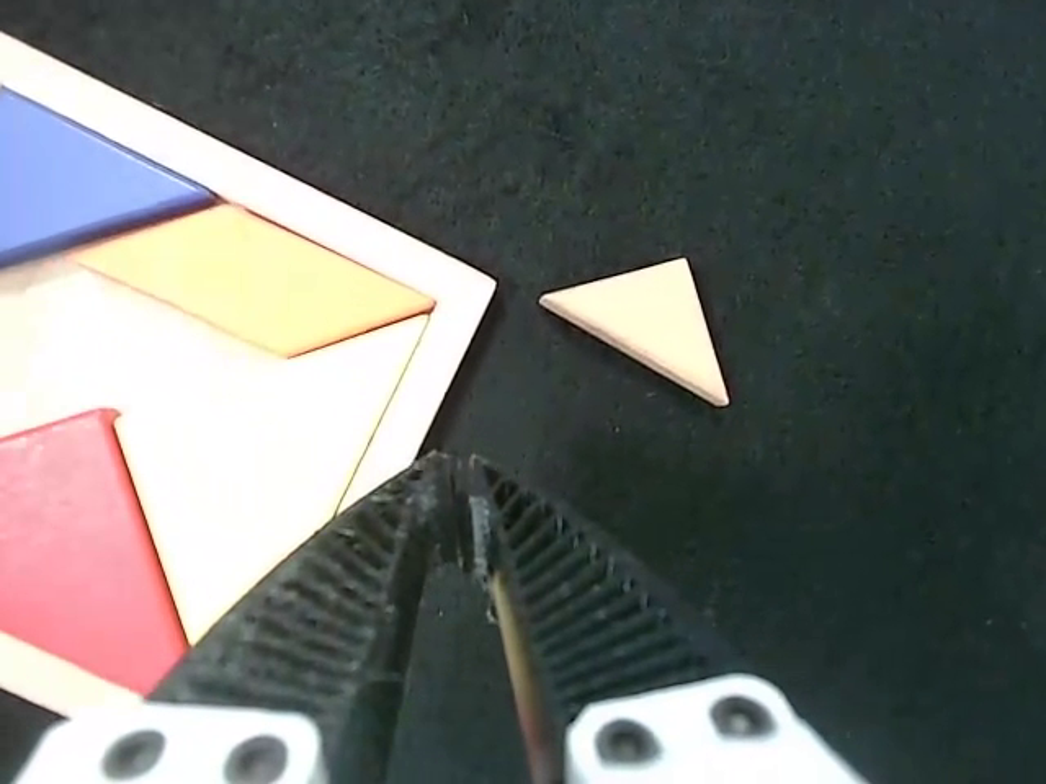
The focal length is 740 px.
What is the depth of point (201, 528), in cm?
16.1
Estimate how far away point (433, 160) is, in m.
0.175
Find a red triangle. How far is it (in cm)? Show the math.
Location: (85, 596)
Edge pixels: (30, 429), (106, 678)
Apparent span = √((106 − 30)² + (678 − 429)²) = 260 px
True span ≈ 5.5 cm
Distance = focal length × true span / apparent span = 740 × 5.5 / 260 = 15.7 cm
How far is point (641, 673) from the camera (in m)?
0.086
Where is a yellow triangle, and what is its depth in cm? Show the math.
Location: (644, 311)
Edge pixels: (631, 355), (685, 260)
Apparent span = √((685 − 631)² + (355 − 260)²) = 109 px
True span ≈ 2.5 cm
Distance = focal length × true span / apparent span = 740 × 2.5 / 109 = 17.0 cm
